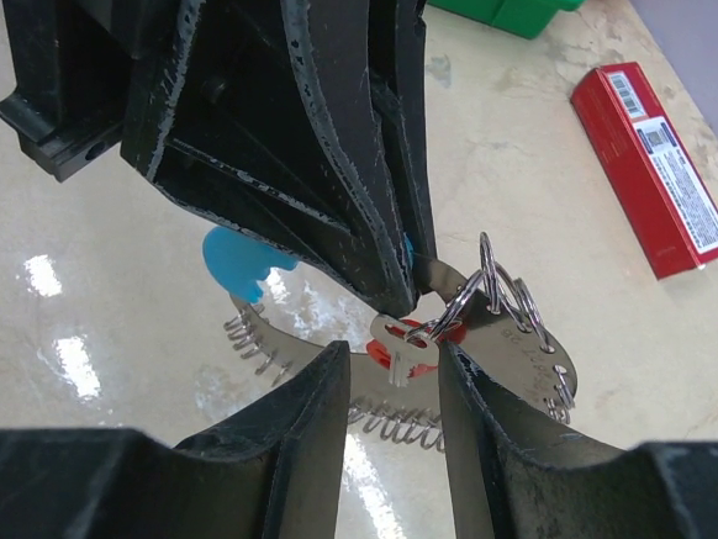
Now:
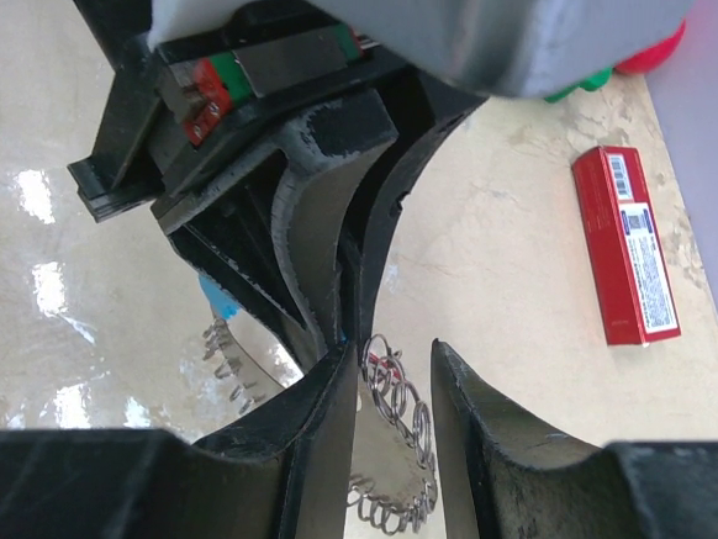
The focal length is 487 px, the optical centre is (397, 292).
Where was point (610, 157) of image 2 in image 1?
[610, 76]
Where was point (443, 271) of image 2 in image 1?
[459, 239]
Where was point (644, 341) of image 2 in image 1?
[699, 263]
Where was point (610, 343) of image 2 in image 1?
[659, 277]
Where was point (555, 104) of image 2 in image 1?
[536, 39]
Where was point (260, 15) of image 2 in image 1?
moved
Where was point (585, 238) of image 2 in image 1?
[604, 171]
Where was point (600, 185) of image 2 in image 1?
[606, 109]
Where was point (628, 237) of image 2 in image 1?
[652, 156]
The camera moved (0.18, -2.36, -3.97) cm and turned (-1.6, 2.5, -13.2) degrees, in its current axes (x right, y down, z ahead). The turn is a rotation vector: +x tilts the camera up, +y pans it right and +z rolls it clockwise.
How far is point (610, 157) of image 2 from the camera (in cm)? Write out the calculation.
In image 1: (610, 76)
Lens distortion: small
Without the rotation = (610, 76) rotated by (1.6, -2.5, 13.2) degrees = (632, 116)
Disparity in y = 116 − 157 = -41 px
Pixels from centre = 116 − 292 = -176 px
Depth = (focal length × move down − pixels from centre × move ahead) ÷ disparity = (487 × (-2.36) − (-176) × (-3.97)) ÷ (-41) = (-1149.32 − 698.72) ÷ (-41) = -1848.04 ÷ (-41) = 45.1 cm
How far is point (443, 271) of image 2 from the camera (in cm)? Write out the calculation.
In image 1: (459, 239)
Lens distortion: small
Without the rotation = (459, 239) rotated by (1.6, -2.5, 13.2) degrees = (450, 239)
Disparity in y = 239 − 271 = -32 px
Pixels from centre = 239 − 292 = -53 px
Depth = (focal length × move down − pixels from centre × move ahead) ÷ disparity = (487 × (-2.36) − (-53) × (-3.97)) ÷ (-32) = (-1149.32 − 210.41) ÷ (-32) = -1359.73 ÷ (-32) = 42.5 cm
